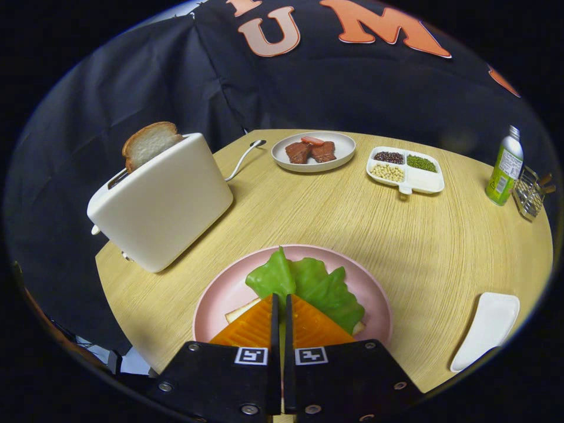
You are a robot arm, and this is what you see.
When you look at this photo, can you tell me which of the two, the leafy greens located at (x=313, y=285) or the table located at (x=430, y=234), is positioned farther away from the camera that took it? The table.
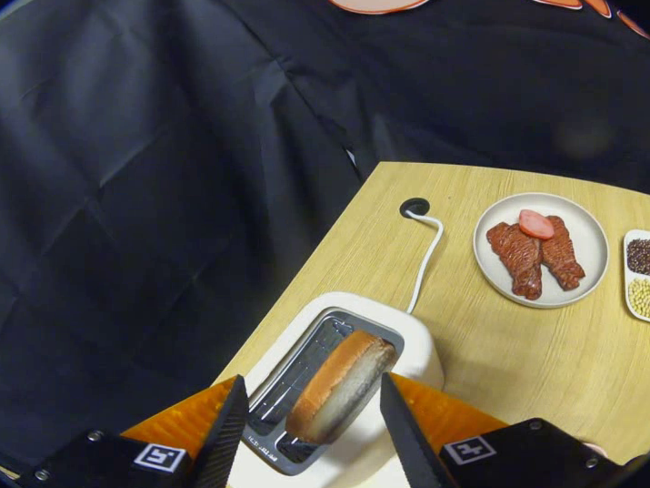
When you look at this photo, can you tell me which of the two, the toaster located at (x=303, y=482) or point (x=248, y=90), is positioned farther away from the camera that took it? Point (x=248, y=90).
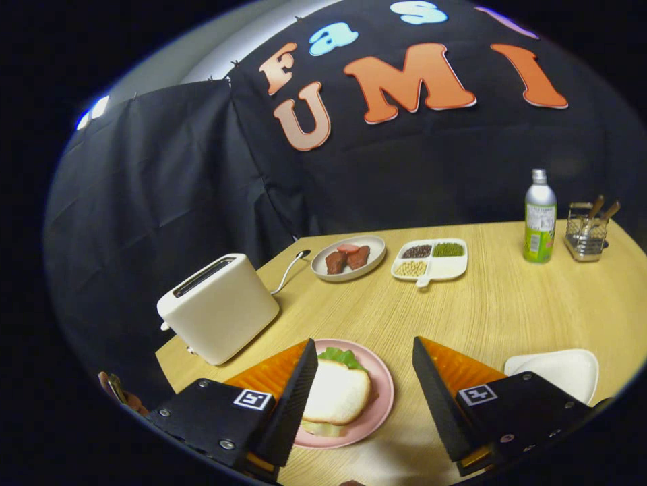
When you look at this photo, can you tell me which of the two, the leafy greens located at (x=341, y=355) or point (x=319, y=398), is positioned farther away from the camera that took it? The leafy greens located at (x=341, y=355).
